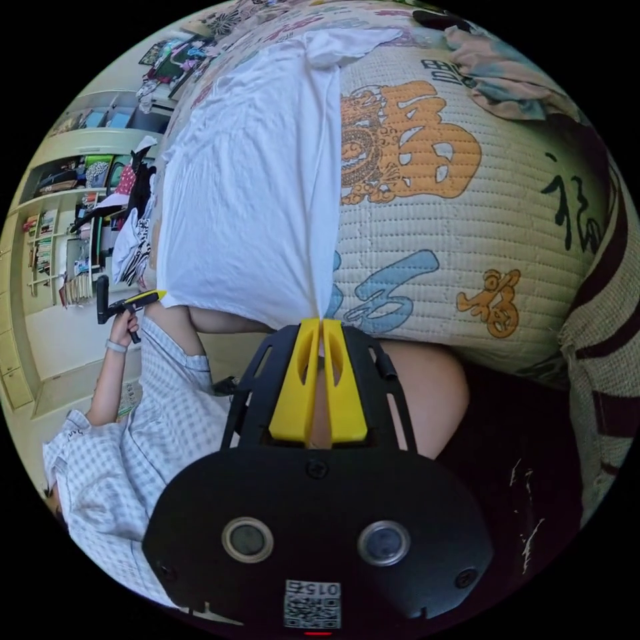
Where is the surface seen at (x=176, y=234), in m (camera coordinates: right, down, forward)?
(-0.309, -0.194, 0.300)

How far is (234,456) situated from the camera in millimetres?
45

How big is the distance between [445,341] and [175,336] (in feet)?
1.68

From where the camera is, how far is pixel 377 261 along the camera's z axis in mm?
136

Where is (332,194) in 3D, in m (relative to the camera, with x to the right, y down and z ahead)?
(0.009, -0.113, 0.139)

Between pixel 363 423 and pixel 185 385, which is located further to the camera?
pixel 185 385

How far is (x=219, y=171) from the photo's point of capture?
201 mm

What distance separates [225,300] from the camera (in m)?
0.28

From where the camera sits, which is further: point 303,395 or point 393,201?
point 393,201

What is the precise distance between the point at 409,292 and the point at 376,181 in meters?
0.09

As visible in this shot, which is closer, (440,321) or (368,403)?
(368,403)

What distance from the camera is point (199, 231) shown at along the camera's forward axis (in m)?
0.25

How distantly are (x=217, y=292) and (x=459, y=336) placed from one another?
1.064 ft

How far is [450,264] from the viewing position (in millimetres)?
110

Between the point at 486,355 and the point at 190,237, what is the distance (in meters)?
0.44

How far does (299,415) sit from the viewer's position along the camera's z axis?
0.07 m

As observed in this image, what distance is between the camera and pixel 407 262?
125mm

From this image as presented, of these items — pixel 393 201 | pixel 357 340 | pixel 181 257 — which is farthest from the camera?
pixel 181 257

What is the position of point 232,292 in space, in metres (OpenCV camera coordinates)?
(-0.129, -0.048, 0.250)

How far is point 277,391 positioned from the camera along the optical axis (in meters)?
0.07

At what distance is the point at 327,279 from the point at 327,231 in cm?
4.1

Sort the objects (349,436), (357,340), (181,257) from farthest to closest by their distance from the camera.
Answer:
(181,257) > (357,340) > (349,436)

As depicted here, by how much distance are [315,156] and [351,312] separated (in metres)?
0.15
